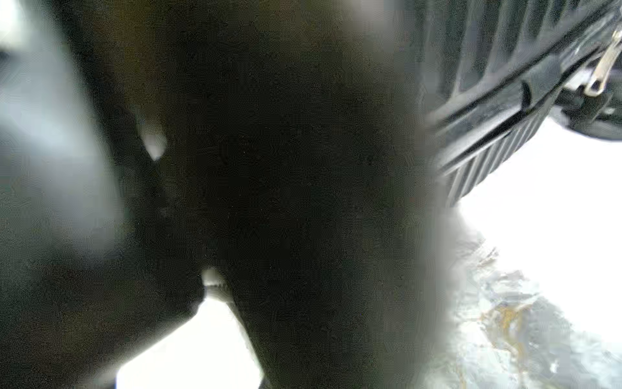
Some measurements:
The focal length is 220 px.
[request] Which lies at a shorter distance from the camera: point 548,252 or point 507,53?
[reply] point 507,53
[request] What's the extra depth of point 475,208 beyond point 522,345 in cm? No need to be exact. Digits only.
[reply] 7
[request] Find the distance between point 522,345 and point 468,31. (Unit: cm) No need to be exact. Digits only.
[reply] 18
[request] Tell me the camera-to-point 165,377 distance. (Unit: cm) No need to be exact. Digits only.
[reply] 17
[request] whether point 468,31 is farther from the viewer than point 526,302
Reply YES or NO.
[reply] NO
